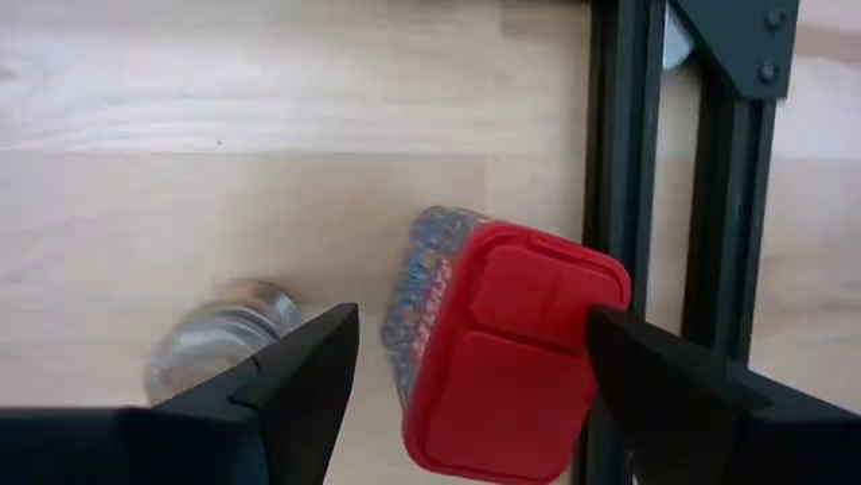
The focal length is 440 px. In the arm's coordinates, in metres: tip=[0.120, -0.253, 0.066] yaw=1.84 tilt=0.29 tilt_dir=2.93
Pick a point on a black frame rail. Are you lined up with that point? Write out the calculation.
Black frame rail: at (743, 28)
Where the gripper would land: (474, 318)
Offset right in the picture ~ 0.120 m
Offset up in the picture ~ 0.097 m
Picture right, in the arm's axes = (cos(yaw), sin(yaw)) = (cos(1.84), sin(1.84)) = (-0.266, 0.964)
Picture up, in the arm's axes = (-sin(yaw), cos(yaw)) = (-0.964, -0.266)
Move = offset right * picture right + offset up * picture up = 0.120 * (-0.266, 0.964) + 0.097 * (-0.964, -0.266) = (-0.125, 0.090) m
New position = tip + move = (0.120, -0.253) + (-0.125, 0.090) = (-0.005, -0.163) m
Distance to move = sqrt((-0.125)**2 + 0.090**2) = 0.154 m
Lined up (within 0.02 m)? 0.154 >= 0.02, so no
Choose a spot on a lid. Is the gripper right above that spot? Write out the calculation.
Lid: at (503, 392)
Where the gripper would land: (474, 318)
Offset right in the picture ~ 0.008 m
Offset up in the picture ~ -0.018 m
Picture right, in the arm's axes = (cos(yaw), sin(yaw)) = (cos(1.84), sin(1.84)) = (-0.266, 0.964)
Picture up, in the arm's axes = (-sin(yaw), cos(yaw)) = (-0.964, -0.266)
Move = offset right * picture right + offset up * picture up = 0.008 * (-0.266, 0.964) + (-0.018) * (-0.964, -0.266) = (0.015, 0.013) m
New position = tip + move = (0.120, -0.253) + (0.015, 0.013) = (0.135, -0.240) m
Distance to move = sqrt(0.015**2 + 0.013**2) = 0.01985 m
Lined up (within 0.02 m)? 0.01985 < 0.02, so yes
